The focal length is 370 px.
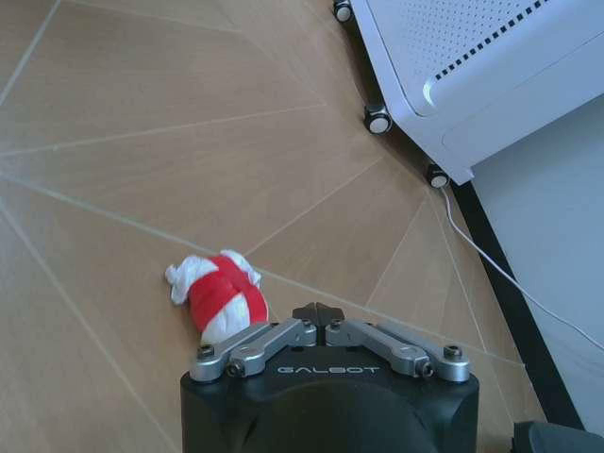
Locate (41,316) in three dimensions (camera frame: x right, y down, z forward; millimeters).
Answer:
(-147, 50, 210)

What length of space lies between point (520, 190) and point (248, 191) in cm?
88.7

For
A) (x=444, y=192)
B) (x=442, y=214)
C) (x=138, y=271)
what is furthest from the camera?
(x=444, y=192)

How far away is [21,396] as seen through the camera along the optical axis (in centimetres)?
18.7

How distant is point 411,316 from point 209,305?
1.236 ft

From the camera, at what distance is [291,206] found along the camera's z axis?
0.447 meters

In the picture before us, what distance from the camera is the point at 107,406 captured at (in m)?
0.212

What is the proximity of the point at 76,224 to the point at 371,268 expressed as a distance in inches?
14.87

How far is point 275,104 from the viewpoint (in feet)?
1.768

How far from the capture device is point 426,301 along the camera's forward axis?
0.609 m

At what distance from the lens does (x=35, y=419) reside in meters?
0.187

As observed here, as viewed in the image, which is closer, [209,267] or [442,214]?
[209,267]

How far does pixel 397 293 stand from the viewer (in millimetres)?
546

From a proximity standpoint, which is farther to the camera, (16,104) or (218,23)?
(218,23)

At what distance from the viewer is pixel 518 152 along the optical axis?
1034mm

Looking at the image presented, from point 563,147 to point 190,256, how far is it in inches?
41.11

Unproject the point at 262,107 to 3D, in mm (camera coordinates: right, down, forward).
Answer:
(-48, -168, 510)

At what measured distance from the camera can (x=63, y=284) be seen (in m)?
0.226

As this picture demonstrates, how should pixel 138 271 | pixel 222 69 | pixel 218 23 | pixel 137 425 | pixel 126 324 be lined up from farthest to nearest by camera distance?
pixel 218 23 → pixel 222 69 → pixel 138 271 → pixel 126 324 → pixel 137 425

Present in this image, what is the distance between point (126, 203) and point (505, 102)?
749 millimetres

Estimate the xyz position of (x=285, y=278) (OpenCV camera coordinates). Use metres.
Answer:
(-0.013, 0.051, 0.377)

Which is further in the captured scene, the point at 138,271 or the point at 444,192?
the point at 444,192

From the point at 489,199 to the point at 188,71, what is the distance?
92.2 centimetres
